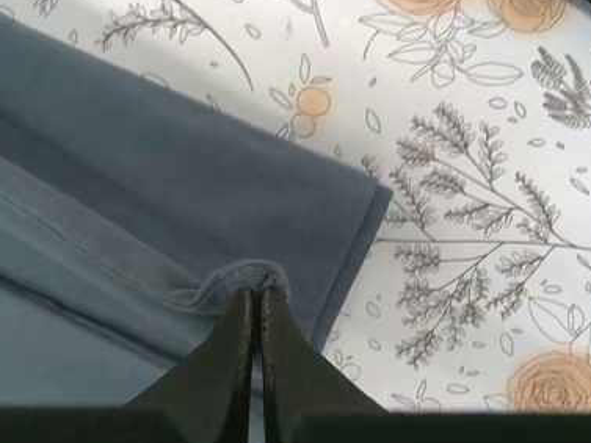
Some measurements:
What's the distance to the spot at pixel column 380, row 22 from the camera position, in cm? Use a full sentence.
From the viewpoint of this photo, the spot at pixel column 380, row 22 is 23.3 cm away.
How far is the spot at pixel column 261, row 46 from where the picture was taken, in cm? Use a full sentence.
The z-distance from the camera to the spot at pixel column 261, row 46 is 23.7 cm.
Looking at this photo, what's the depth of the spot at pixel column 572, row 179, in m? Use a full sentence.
The distance between the lens and the spot at pixel column 572, row 179 is 0.242 m.
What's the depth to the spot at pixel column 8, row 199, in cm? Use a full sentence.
The depth of the spot at pixel column 8, row 199 is 18.5 cm.
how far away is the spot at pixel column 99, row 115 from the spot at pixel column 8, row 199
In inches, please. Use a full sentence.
The distance separating the spot at pixel column 8, row 199 and the spot at pixel column 99, row 115 is roughly 2.4 in.
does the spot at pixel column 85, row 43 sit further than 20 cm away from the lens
yes
